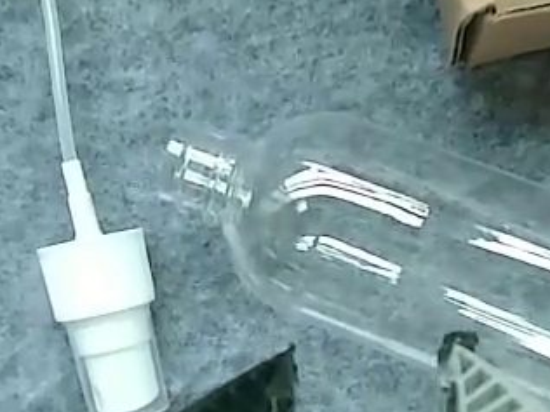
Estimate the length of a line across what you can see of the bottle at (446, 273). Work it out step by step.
True size ≈ 4.6 cm
Edge pixels: (412, 360), (489, 167)
Size in the image = sqrt((489 - 412)^2 + (360 - 167)^2) = 208 px
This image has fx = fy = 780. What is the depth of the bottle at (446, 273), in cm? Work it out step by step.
Depth = focal length * true size / size in the image = 780 * 4.6 / 208 = 17.2 cm
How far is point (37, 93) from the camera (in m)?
0.18
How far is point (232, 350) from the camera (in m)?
0.18
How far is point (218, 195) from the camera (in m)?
0.18
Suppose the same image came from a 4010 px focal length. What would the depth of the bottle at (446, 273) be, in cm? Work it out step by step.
Depth = focal length * true size / size in the image = 4010 * 4.6 / 208 = 88.7 cm
